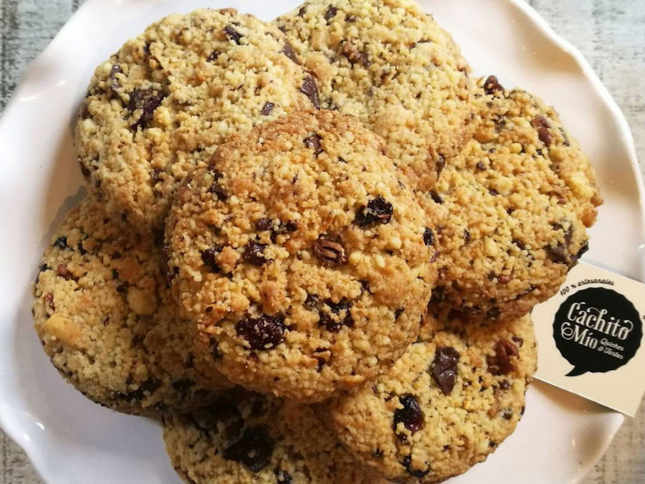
Prompt: Depth estimate for the cookie near (301, 257), please. Answer in cm. Just the number.
Response: 31.1

Prompt: In this picture, how far from the camera is the spot at pixel (447, 294), in cm? Just the number.
Response: 34.7

Prompt: Find the distance between the spot at pixel (7, 132) and the camera. Answer in cm. Just the number.
Response: 38.2

Prompt: Give the depth of the spot at pixel (304, 303) relative to the camera. Answer in cm. Just the number.
Response: 31.0

Prompt: At what distance from the camera does the spot at pixel (354, 253) appear, in cm? Just the number.
Response: 31.1

Prompt: How far is the cookie near (301, 257) away from the spot at pixel (7, 132), in cm? Just the number.
Response: 14.8

